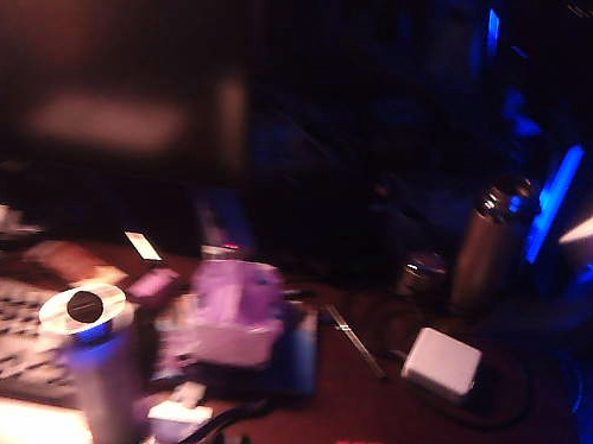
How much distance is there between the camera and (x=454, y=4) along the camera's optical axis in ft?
3.913

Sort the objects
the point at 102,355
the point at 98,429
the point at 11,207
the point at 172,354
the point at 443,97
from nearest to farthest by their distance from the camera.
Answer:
the point at 102,355 → the point at 98,429 → the point at 172,354 → the point at 11,207 → the point at 443,97

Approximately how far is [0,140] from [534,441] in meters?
0.814

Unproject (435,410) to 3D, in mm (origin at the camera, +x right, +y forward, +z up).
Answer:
(169, 661, -230)

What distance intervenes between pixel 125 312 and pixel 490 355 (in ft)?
1.612

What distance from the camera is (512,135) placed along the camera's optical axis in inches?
37.82

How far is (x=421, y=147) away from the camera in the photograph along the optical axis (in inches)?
41.83

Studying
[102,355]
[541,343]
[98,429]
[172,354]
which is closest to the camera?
[102,355]

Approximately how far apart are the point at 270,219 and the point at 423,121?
0.369 m

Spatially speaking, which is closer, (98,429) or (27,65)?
(98,429)

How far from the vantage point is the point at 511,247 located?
0.691 meters

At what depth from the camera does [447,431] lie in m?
0.638

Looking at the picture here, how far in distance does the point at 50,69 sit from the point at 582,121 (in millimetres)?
848

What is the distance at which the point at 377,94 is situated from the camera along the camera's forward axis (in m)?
1.098

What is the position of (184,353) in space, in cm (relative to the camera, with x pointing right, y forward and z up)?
(-14.1, 67.6, -16.6)

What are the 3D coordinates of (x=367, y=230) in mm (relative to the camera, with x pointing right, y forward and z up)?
(117, 886, -15)

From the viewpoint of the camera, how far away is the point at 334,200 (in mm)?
998

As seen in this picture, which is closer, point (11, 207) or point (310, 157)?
point (11, 207)

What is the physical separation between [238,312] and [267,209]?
342 millimetres

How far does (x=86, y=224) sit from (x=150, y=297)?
0.244 metres

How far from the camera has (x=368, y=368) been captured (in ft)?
2.308

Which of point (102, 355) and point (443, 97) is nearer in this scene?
point (102, 355)

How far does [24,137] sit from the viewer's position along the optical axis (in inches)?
30.27
